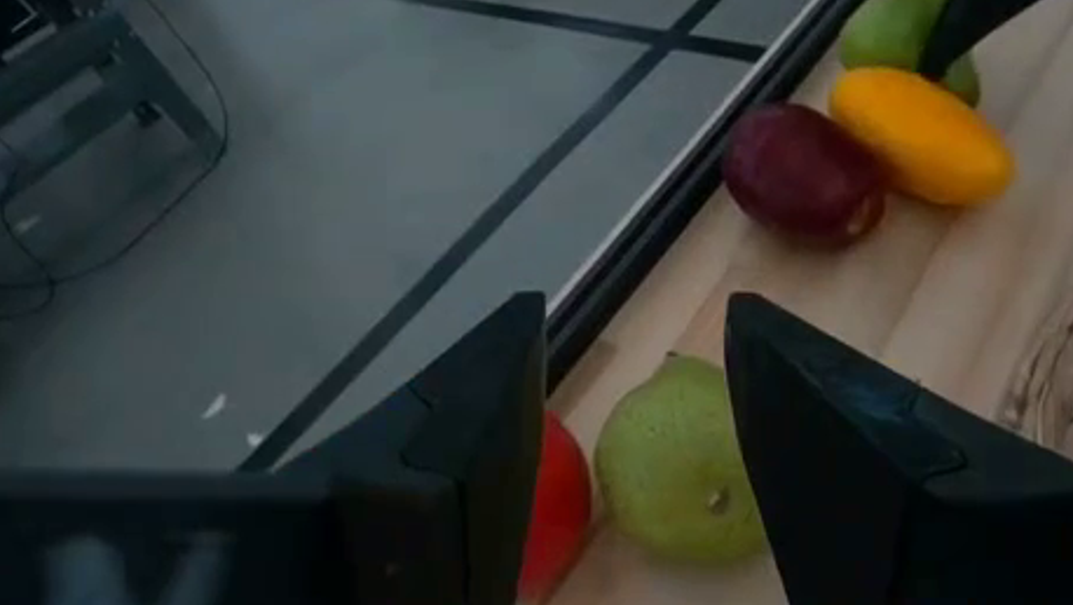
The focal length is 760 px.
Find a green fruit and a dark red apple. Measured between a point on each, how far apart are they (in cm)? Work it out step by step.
Green fruit: pixel (671, 467), depth ≈ 27.3 cm
Dark red apple: pixel (804, 179), depth ≈ 37.3 cm
Difference across the image ≈ 13.2 cm
Depth difference = 37.3 - 27.3 = 10.0 cm
Total distance = sqrt(difference across the image^2 + depth difference^2) = sqrt(13.2^2 + 10.0^2) = 16.6 cm
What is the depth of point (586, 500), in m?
0.311
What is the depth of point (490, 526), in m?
0.067
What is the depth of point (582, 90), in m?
2.096
